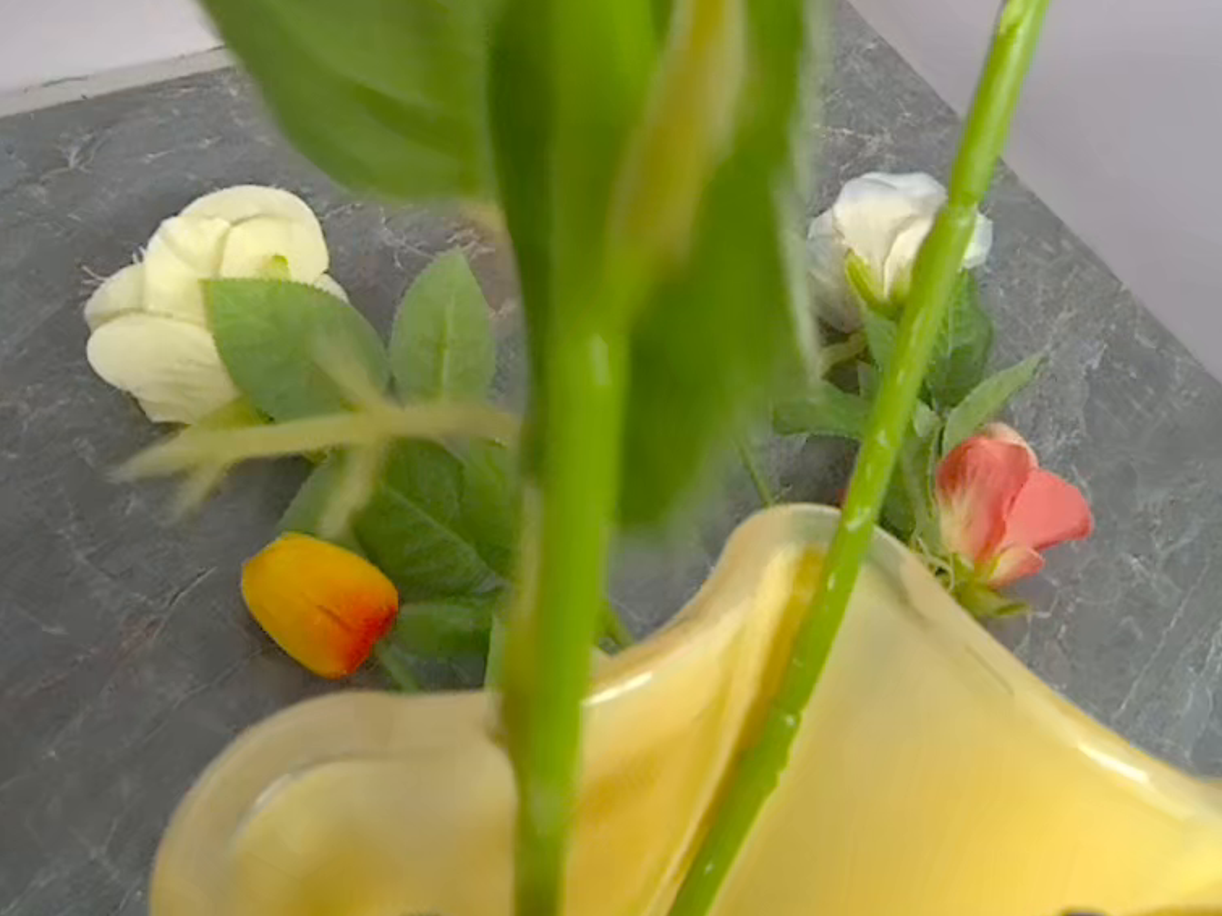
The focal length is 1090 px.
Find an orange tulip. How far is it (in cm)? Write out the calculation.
Position in the image: (321, 597)
Endpoints: (267, 545), (371, 649)
Size in the image = sqrt((371 - 267)**2 + (649 - 545)**2) = 147 px
Physical size ~ 4.2 cm
Depth = focal length * physical size / size in the image = 1090 * 4.2 / 147 = 31.1 cm
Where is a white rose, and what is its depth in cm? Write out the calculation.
Position in the image: (246, 233)
Endpoints: (121, 387), (308, 206)
Size in the image = sqrt((308 - 121)**2 + (387 - 206)**2) = 260 px
Physical size ~ 8.1 cm
Depth = focal length * physical size / size in the image = 1090 * 8.1 / 260 = 34.0 cm
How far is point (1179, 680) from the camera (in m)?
0.43
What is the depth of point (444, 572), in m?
0.33
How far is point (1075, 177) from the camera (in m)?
0.59
